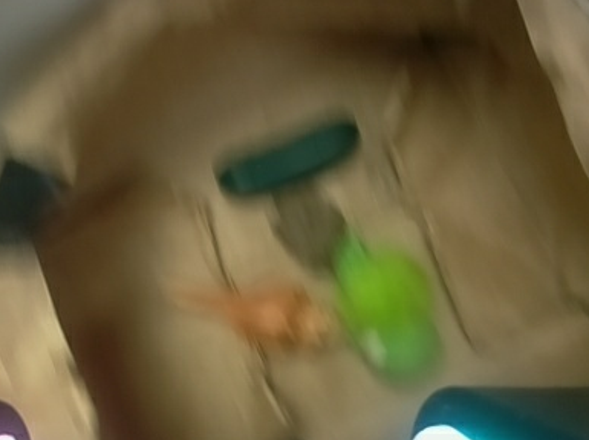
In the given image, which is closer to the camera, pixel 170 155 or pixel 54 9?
pixel 54 9

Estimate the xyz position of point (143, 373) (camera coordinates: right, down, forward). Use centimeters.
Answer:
(-7.4, 7.6, 24.0)

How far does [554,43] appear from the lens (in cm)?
17.1

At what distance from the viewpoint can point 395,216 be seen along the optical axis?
0.871ft

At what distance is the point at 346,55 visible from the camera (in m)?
0.270

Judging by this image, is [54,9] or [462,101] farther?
[462,101]

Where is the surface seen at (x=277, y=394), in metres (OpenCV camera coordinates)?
(-0.007, 0.085, 0.244)

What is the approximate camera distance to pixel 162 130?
0.253 meters

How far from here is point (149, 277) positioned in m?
0.248

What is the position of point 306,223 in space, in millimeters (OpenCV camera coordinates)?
(6, 2, 240)

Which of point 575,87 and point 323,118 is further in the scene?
point 323,118

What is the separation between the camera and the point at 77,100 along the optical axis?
0.159 meters

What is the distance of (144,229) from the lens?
0.822 feet

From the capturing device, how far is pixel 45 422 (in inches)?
5.47

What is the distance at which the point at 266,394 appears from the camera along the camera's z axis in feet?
0.795

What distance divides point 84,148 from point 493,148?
204mm

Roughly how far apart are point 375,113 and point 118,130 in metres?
0.131

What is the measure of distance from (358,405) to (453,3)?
0.178 m

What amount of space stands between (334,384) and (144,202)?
13.1cm

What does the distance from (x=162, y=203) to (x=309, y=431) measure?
0.135 m

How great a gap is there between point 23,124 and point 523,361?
0.242 meters
